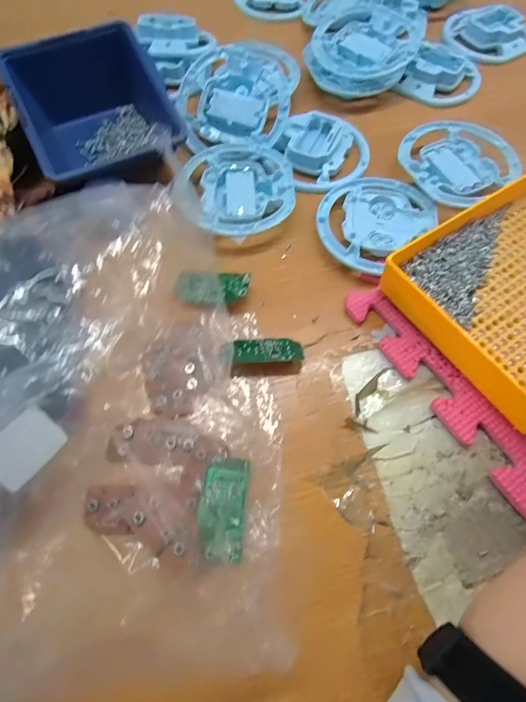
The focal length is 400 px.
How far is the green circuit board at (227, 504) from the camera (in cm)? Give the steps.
Edges: (227, 458), (217, 562)
Physical size ~ 6.5 cm
Size in the image = sqrt((227 - 217)**2 + (562 - 458)**2) = 104 px
Depth = focal length * physical size / size in the image = 400 * 6.5 / 104 = 25.0 cm
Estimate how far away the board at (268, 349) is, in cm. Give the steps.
Edges: (223, 352), (303, 349)
Physical size ~ 5.9 cm
Size in the image = sqrt((303 - 223)**2 + (352 - 349)**2) = 80 px
Depth = focal length * physical size / size in the image = 400 * 5.9 / 80 = 29.5 cm
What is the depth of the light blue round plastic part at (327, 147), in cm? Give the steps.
Edges: (273, 146), (369, 146)
Physical size ~ 9.1 cm
Size in the image = 369 - 273 = 96 px
Depth = focal length * physical size / size in the image = 400 * 9.1 / 96 = 37.9 cm
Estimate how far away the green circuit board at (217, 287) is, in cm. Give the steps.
Edges: (174, 289), (248, 288)
Physical size ~ 5.8 cm
Size in the image = sqrt((248 - 174)**2 + (289 - 288)**2) = 74 px
Depth = focal length * physical size / size in the image = 400 * 5.8 / 74 = 31.4 cm
